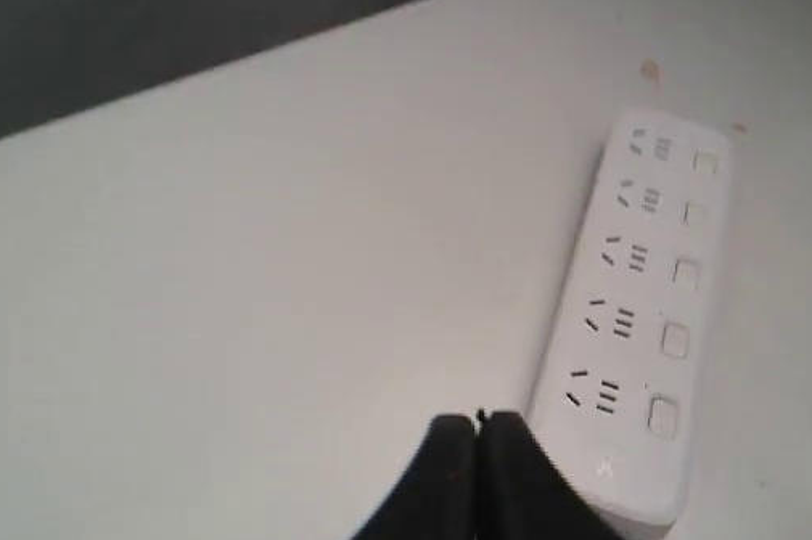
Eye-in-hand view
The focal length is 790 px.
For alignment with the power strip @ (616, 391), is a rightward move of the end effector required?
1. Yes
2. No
1. Yes
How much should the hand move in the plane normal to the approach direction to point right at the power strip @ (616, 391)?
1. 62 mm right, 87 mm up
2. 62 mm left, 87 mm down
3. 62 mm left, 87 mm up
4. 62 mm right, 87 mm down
4. 62 mm right, 87 mm down
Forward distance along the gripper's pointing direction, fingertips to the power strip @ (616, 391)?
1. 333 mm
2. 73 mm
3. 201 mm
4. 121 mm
3. 201 mm
